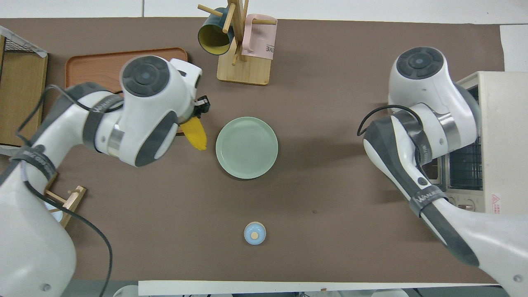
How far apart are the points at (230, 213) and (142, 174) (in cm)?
28.8
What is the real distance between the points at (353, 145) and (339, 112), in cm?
10.9
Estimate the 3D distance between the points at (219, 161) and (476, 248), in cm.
63.5
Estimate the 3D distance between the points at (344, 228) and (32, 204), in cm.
73.4
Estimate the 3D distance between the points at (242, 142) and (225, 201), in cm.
18.5
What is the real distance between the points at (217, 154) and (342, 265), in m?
0.489
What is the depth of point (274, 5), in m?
0.893
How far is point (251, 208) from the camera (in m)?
0.839
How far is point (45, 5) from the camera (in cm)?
89.5
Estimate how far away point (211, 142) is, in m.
0.853
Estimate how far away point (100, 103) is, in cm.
43.2
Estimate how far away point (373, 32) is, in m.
0.888
